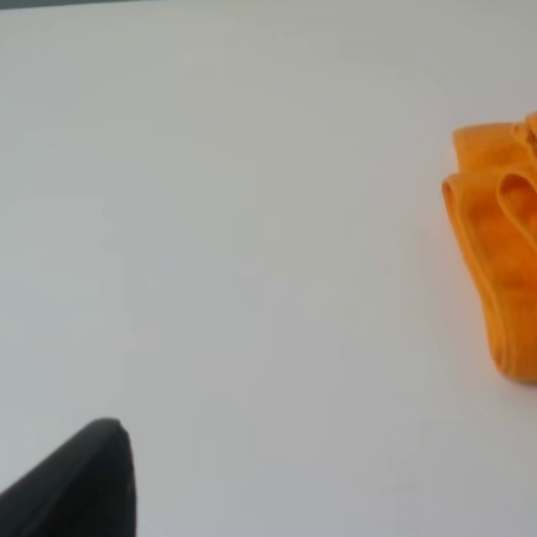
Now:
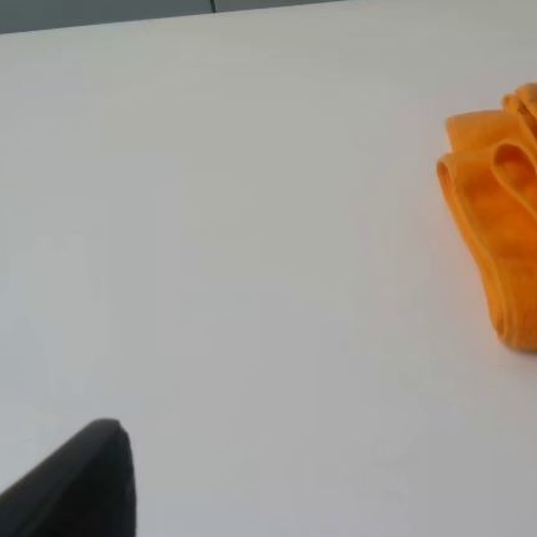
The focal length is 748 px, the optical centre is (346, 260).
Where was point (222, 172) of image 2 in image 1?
[226, 179]
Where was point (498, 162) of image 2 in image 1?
[503, 191]
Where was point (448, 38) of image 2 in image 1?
[459, 39]
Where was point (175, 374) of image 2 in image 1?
[177, 392]
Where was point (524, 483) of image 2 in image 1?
[513, 515]
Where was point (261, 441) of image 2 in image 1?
[260, 464]
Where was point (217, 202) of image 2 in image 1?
[221, 211]
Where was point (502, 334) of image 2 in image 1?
[501, 365]
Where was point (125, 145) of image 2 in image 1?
[129, 146]
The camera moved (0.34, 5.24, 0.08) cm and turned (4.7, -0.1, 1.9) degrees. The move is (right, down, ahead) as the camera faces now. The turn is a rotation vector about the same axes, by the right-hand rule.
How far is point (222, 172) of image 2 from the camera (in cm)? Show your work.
Match in image 1: (226, 179)
Lens distortion: small
With the camera's turn undone = (226, 179) rotated by (-4.7, 0.1, -1.9) degrees = (226, 245)
Shift in y = 245 - 172 = 73 px
Pixels from centre = 245 - 260 = -15 px
Depth = (focal length * move down - pixels from centre * move ahead) / shift = (748 * 5.24 - (-15) * 0.08) / 73 = (3919.52 - (-1.2)) / 73 = 3920.72 / 73 = 53.7 cm
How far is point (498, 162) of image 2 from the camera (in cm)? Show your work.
Match in image 1: (503, 191)
Lens distortion: small
With the camera's turn undone = (503, 191) rotated by (-4.7, 0.1, -1.9) degrees = (502, 247)
Shift in y = 247 - 162 = 85 px
Pixels from centre = 247 - 260 = -13 px
Depth = (focal length * move down - pixels from centre * move ahead) / shift = (748 * 5.24 - (-13) * 0.08) / 85 = (3919.52 - (-1.04)) / 85 = 3920.56 / 85 = 46.1 cm
